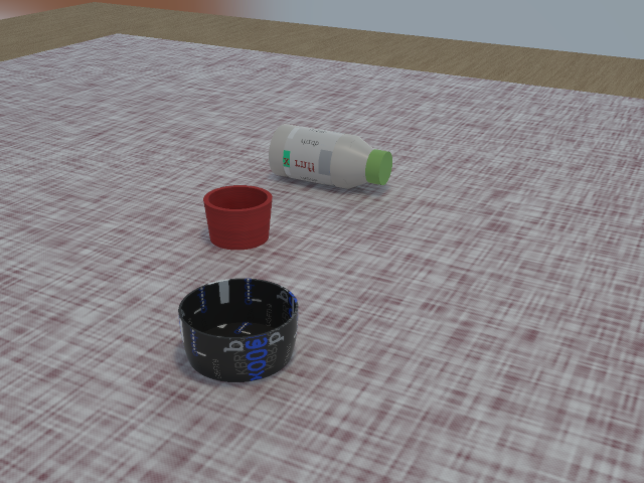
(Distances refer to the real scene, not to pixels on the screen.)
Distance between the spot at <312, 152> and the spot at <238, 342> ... 29.9 centimeters
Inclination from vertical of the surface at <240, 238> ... 6 degrees
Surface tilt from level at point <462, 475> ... 0 degrees
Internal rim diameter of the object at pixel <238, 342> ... 6.6 centimeters
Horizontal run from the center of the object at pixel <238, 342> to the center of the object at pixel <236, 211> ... 16.1 centimeters
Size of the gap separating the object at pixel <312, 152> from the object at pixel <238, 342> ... 22.0 centimeters
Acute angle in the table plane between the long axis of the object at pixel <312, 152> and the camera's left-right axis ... 27 degrees
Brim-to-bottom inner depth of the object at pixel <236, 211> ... 3.1 centimeters
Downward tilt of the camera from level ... 26 degrees
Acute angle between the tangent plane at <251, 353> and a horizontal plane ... 87 degrees
